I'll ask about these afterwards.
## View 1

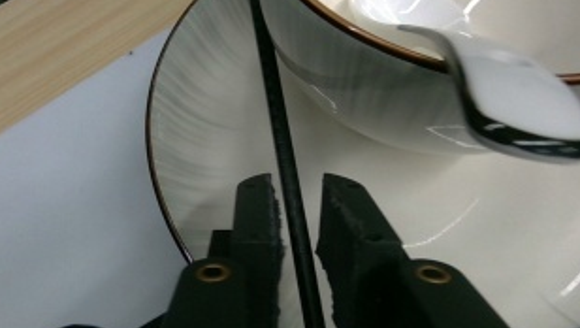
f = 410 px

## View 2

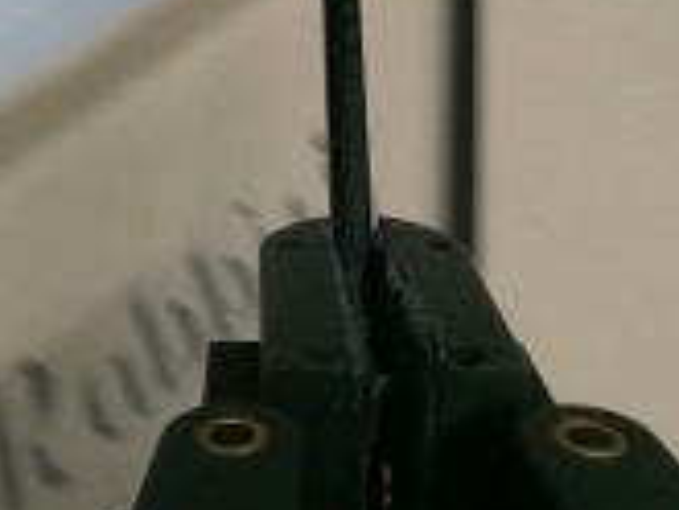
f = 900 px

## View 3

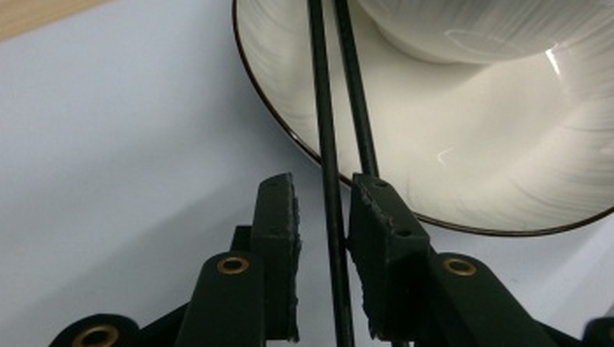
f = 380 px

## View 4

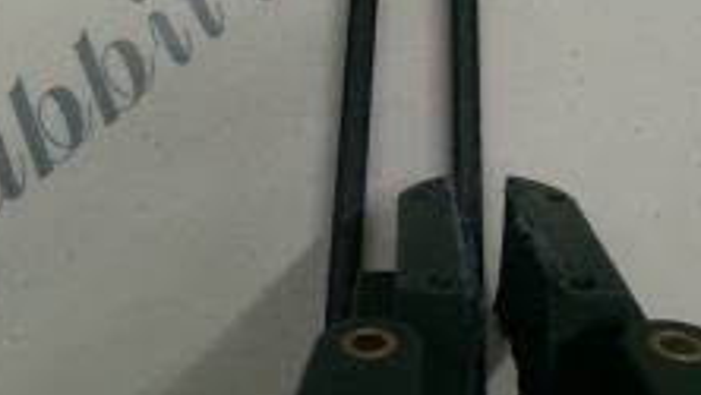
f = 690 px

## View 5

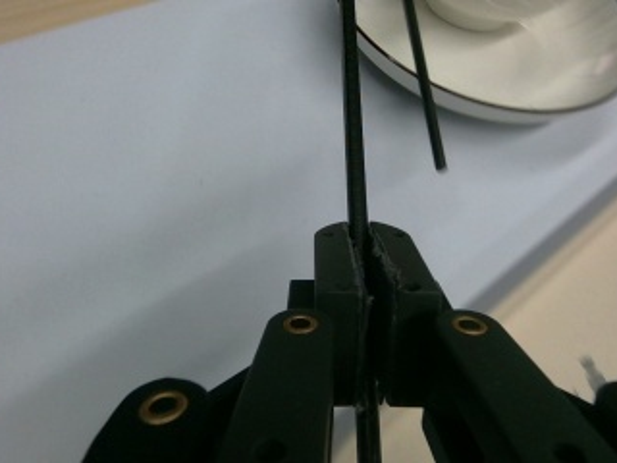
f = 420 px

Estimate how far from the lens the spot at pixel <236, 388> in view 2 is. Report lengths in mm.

Roughly 85 mm

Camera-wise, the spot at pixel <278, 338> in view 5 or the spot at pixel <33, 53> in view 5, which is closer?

The spot at pixel <278, 338> in view 5

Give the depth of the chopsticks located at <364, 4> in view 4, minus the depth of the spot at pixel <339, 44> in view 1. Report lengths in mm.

43 mm

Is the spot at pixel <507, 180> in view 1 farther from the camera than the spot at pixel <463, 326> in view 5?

Yes

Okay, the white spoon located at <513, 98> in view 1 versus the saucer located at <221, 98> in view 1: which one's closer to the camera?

The white spoon

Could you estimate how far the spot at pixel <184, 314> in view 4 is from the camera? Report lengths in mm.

Roughly 112 mm

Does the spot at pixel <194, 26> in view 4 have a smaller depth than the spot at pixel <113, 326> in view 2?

Yes

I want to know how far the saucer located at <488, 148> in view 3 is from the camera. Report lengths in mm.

Roughly 166 mm

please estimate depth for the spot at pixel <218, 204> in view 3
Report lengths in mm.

Roughly 142 mm

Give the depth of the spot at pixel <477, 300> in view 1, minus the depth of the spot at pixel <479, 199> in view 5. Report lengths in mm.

-141 mm

